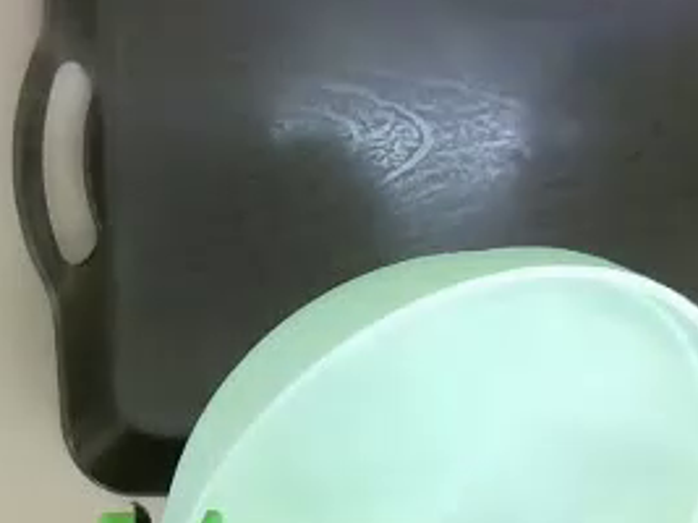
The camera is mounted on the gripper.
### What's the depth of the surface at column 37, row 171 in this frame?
about 364 mm

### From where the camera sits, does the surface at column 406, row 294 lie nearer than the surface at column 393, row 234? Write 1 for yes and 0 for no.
1

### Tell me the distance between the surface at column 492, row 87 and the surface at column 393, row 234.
about 77 mm

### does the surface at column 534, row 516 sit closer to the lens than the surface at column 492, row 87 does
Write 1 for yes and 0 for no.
1

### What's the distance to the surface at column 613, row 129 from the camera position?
about 416 mm

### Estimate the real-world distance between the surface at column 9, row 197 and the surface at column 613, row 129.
about 270 mm

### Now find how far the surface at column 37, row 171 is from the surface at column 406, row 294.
about 265 mm

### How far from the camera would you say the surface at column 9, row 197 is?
about 397 mm

